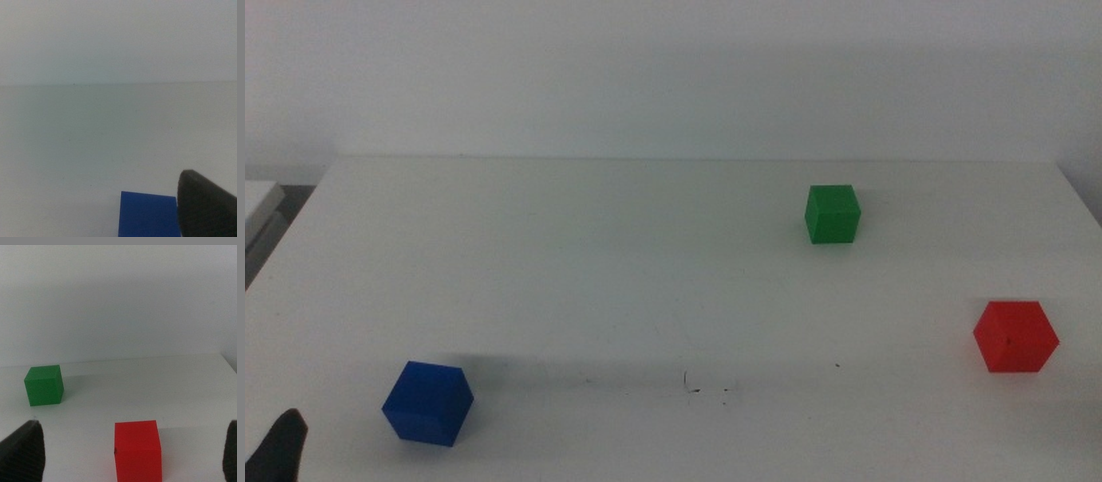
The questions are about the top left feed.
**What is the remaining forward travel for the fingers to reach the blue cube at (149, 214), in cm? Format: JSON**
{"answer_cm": 11.8}

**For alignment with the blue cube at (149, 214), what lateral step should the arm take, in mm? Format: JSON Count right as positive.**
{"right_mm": 60}

